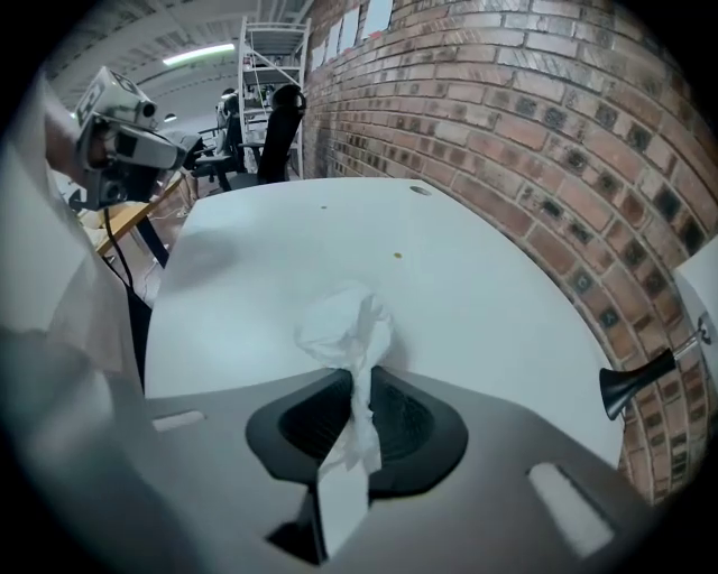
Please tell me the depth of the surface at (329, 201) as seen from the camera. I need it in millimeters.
274 mm.
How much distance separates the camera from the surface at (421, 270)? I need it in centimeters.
19.0 cm.
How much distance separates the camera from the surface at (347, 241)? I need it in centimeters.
20.5 cm.
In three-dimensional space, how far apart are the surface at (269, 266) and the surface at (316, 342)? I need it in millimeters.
100 mm.
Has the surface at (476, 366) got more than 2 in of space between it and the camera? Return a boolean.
True
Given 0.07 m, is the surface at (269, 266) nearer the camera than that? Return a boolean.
False
